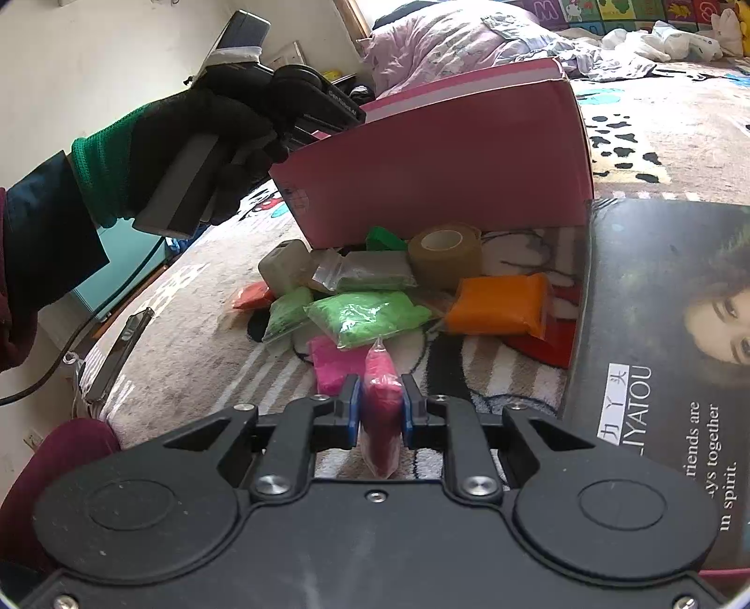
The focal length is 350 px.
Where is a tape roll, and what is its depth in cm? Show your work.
Position in the image: (444, 254)
Edges: (409, 258), (481, 255)
Apparent size = sqrt((481 - 409)**2 + (258 - 255)**2) = 72 px
True size ~ 4.6 cm
Depth = focal length * true size / apparent size = 350 * 4.6 / 72 = 22.4 cm
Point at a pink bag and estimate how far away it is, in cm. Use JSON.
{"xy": [381, 415], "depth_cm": 10.9}
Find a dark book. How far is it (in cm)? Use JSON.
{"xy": [660, 379], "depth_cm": 9.3}
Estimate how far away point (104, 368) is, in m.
0.38
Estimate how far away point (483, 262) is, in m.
0.23
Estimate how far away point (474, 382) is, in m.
0.17
